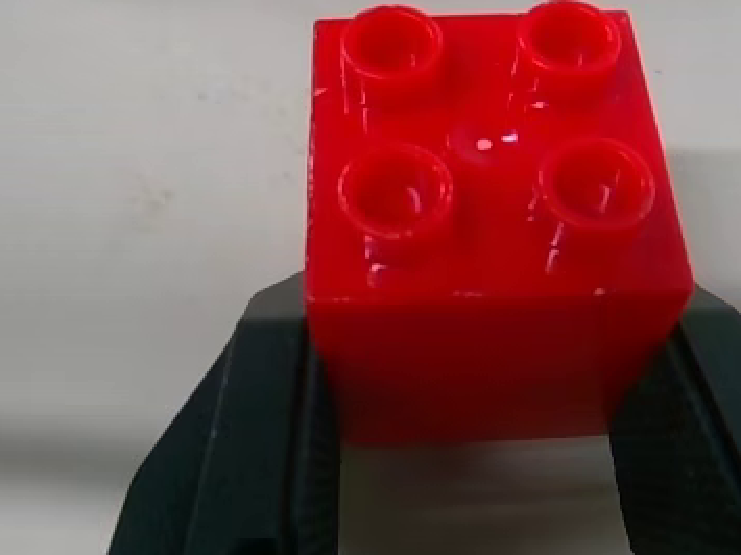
What's the grasp width for the red cube near (x=497, y=272), in centimeters?
3.1 centimetres
Estimate depth: the red cube near (x=497, y=272). (Unit: centimeters)
6.8 centimetres
